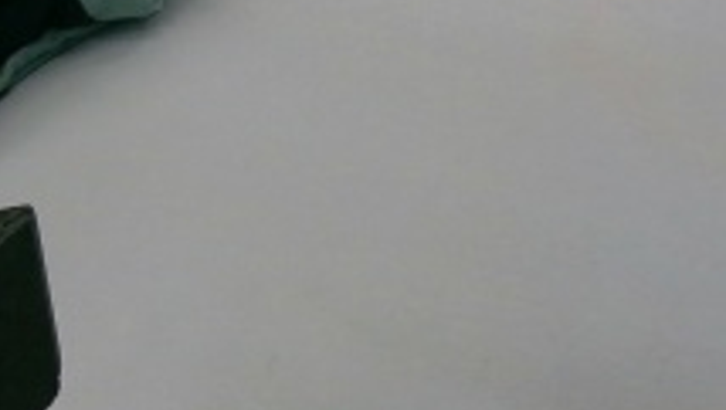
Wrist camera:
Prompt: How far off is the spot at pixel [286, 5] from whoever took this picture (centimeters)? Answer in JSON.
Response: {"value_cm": 35.1}

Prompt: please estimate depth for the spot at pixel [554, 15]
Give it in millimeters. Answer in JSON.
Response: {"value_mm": 319}

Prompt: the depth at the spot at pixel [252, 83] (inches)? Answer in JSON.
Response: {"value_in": 11.7}

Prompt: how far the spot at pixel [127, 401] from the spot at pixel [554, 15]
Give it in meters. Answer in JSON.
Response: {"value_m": 0.236}

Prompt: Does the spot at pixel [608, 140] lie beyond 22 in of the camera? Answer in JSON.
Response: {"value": false}

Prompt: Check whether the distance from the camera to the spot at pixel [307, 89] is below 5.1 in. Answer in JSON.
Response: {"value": false}

